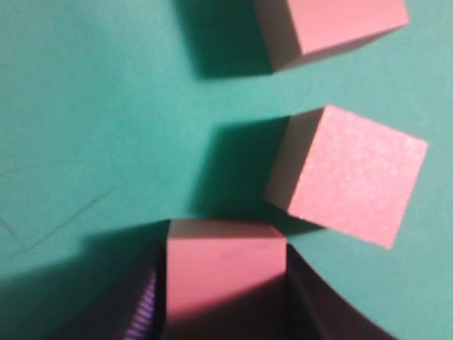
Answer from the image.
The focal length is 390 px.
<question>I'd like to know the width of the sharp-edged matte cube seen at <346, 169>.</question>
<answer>To fit around the sharp-edged matte cube seen at <346, 169>, the fingers should spread 0.041 metres.</answer>
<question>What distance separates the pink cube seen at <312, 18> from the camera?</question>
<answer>The distance between the lens and the pink cube seen at <312, 18> is 0.102 metres.</answer>
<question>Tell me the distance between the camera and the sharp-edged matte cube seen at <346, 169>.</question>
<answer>Relative to the camera, the sharp-edged matte cube seen at <346, 169> sits at a depth of 0.105 metres.</answer>
